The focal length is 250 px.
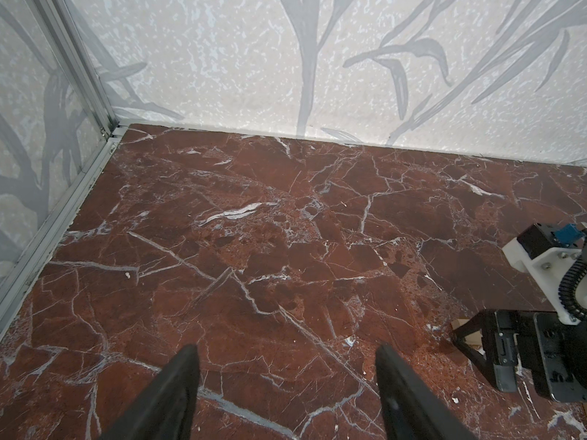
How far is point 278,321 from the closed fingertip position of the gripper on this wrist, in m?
0.212

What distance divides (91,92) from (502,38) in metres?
0.719

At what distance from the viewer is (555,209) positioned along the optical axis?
483 millimetres

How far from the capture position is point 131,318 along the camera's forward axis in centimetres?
27.8

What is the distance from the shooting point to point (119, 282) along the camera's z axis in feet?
0.976

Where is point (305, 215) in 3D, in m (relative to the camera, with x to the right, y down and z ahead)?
(0.018, -0.006, 0.394)

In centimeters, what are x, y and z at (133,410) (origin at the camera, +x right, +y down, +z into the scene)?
(-4.2, 4.7, 6.4)

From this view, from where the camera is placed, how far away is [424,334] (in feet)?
1.019

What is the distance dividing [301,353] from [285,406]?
49 millimetres

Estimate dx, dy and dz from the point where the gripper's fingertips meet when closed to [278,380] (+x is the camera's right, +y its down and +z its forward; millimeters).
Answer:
(-14, 108, 168)

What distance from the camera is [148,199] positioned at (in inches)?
14.66

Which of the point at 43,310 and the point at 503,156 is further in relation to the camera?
the point at 503,156

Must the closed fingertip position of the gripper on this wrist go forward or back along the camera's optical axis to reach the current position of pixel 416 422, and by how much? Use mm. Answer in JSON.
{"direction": "back", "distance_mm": 28}

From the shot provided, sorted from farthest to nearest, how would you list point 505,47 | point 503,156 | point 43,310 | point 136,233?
point 503,156
point 505,47
point 136,233
point 43,310

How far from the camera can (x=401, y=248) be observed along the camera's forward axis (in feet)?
1.254

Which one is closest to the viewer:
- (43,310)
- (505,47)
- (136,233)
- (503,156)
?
(43,310)

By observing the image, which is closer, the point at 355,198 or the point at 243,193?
the point at 243,193

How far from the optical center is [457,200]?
459 mm

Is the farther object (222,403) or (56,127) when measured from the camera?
(56,127)

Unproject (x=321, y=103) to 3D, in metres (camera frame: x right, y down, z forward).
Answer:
(0.056, -0.217, 0.493)

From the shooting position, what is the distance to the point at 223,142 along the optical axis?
467 mm

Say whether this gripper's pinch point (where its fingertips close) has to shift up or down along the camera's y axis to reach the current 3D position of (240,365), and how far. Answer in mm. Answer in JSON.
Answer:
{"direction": "down", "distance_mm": 96}

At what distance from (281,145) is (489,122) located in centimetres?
45.0

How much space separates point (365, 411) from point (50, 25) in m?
0.634

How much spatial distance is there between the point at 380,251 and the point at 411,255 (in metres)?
0.048

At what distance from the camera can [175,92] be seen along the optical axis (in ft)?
1.529

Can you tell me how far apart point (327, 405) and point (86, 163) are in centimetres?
54.8
